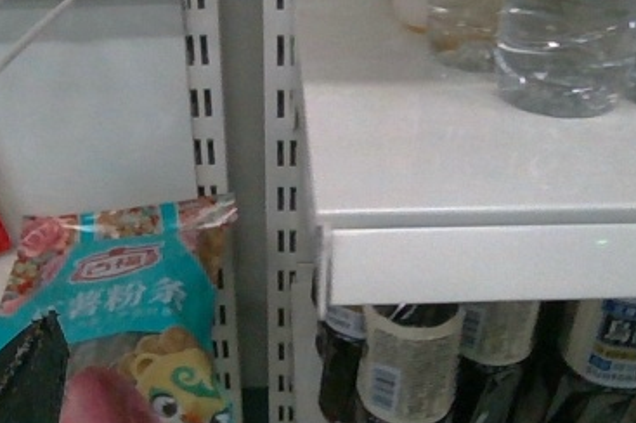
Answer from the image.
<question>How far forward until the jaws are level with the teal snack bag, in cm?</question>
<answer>24 cm.</answer>
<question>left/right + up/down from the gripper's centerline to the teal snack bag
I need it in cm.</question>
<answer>Left 10 cm, down 27 cm.</answer>
